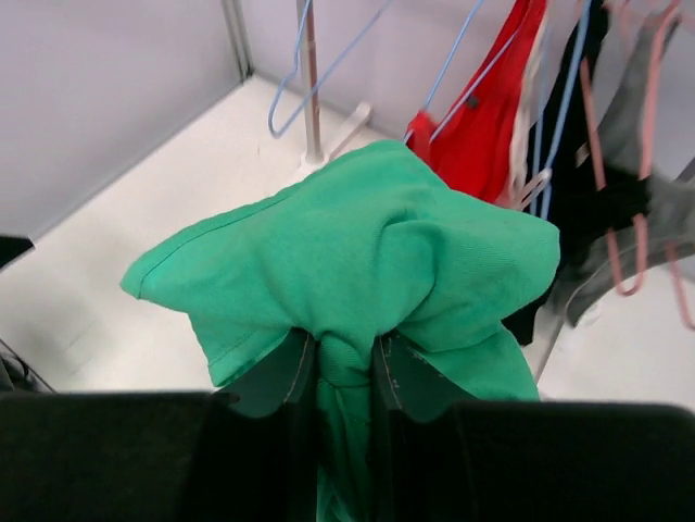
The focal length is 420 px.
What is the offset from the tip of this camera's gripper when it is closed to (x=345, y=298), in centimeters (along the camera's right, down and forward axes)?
(0.1, -0.9, -3.9)

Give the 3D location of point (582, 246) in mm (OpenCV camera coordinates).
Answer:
(250, -22, 451)

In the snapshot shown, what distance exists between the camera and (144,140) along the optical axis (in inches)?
34.80

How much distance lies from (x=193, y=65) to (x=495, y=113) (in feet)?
2.16

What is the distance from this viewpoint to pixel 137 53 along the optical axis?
30.66 inches

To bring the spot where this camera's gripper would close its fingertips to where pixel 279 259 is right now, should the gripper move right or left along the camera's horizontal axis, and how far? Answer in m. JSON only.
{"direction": "left", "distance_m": 0.017}

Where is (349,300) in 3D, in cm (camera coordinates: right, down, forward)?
(0.0, 0.9, 11.1)

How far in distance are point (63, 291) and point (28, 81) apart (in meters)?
0.33

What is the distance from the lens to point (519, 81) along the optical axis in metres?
0.55

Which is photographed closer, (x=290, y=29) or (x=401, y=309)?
(x=401, y=309)

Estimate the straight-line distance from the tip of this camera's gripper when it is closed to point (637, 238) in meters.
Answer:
0.33

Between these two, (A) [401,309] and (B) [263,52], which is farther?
(B) [263,52]

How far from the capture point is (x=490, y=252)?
0.392ft

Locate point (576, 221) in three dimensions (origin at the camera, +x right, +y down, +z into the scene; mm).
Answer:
(234, -47, 434)

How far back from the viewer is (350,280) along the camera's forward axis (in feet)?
0.37

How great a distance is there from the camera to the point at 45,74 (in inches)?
26.37

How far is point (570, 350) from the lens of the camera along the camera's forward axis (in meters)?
0.61

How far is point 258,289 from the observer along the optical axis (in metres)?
0.12

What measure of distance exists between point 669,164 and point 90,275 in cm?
88.6

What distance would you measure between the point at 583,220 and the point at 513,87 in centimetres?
23.5

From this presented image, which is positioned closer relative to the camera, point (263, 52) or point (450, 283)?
point (450, 283)

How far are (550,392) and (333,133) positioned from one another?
2.029 ft

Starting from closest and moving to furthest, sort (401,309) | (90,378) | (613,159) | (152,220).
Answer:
1. (401,309)
2. (613,159)
3. (90,378)
4. (152,220)

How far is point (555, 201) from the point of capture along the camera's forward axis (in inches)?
18.32

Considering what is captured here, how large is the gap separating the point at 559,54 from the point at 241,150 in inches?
22.69

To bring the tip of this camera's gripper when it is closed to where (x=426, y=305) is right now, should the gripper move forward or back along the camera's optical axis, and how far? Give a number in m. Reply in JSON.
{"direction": "back", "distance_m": 0.028}

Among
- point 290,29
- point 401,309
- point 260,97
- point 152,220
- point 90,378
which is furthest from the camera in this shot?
point 260,97
